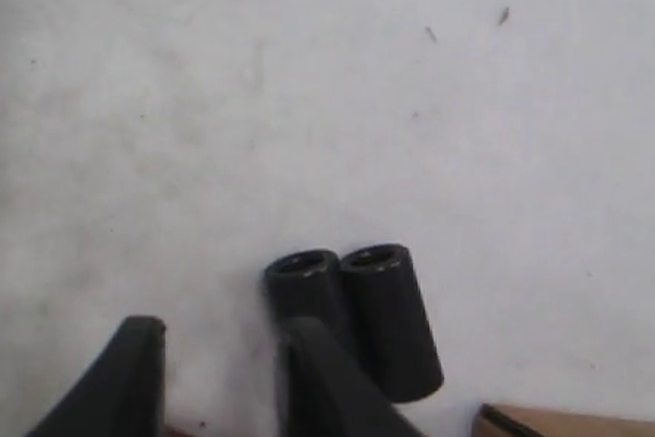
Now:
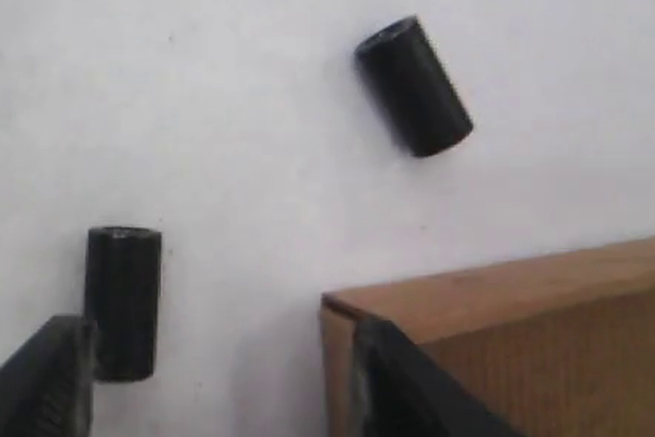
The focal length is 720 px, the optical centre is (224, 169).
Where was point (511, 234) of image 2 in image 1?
out of view
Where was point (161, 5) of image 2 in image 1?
[415, 83]
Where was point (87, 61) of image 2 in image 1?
[336, 116]
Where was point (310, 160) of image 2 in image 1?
[505, 268]
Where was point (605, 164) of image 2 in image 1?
out of view
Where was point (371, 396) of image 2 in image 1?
on the gripper
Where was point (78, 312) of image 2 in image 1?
[258, 352]
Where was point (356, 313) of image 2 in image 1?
[533, 436]
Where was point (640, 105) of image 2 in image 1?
out of view
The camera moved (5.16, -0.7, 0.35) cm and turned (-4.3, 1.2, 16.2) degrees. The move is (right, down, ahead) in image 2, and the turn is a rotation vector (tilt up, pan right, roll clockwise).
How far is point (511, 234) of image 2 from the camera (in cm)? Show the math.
In image 1: out of view, so can't triangulate
Estimated depth ≈ 21.7 cm
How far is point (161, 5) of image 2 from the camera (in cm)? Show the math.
In image 1: (415, 83)
Lens distortion: small
Without the rotation = (415, 83) rotated by (4.3, -1.2, -16.2) degrees = (362, -20)
Shift in x = 362 − 161 = 201 px
Pixels from centre = 362 − 224 = 138 px
Depth = (focal length × move right − pixels from centre × move ahead) ÷ shift = (720 × 5.16 − 138 × 0.35) ÷ 201 = (3715.2 − 48.3) ÷ 201 = 3666.9 ÷ 201 = 18.2 cm
